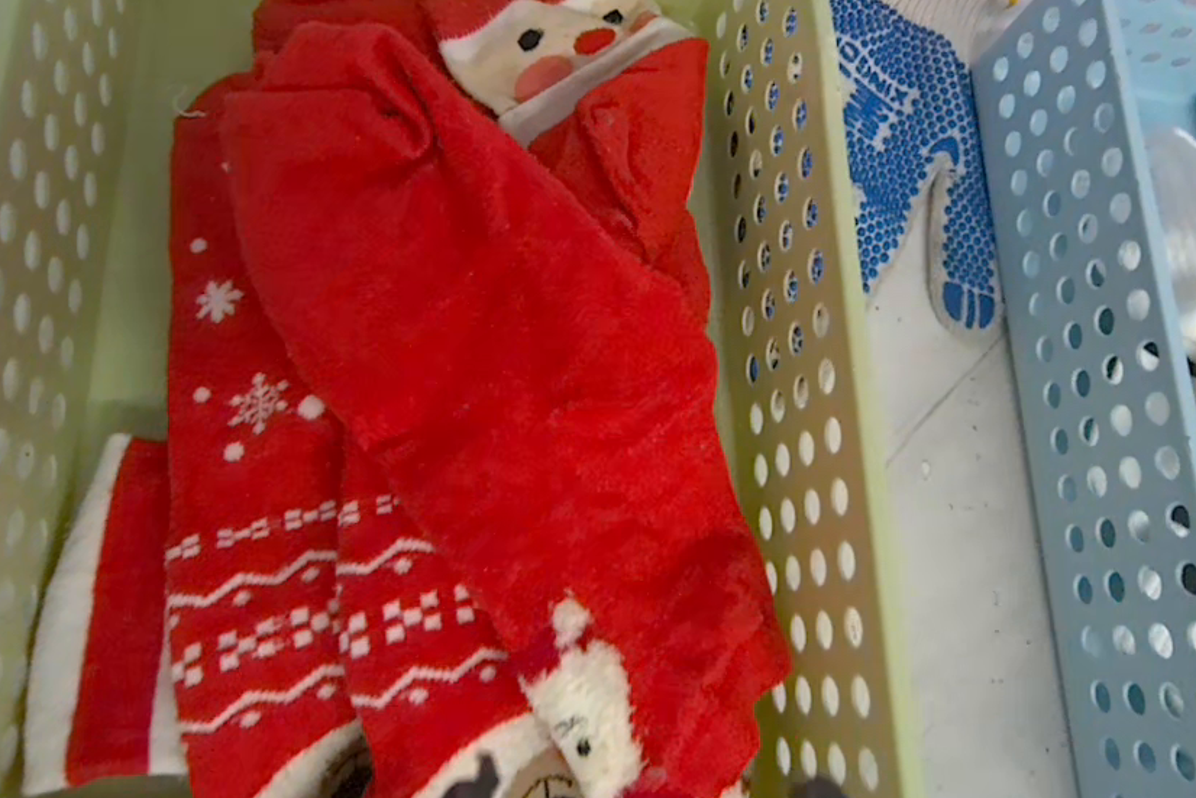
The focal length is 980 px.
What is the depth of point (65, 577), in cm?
24.0
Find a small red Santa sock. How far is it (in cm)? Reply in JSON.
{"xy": [510, 358], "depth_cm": 24.2}
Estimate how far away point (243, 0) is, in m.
0.324
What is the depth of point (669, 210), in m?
0.276
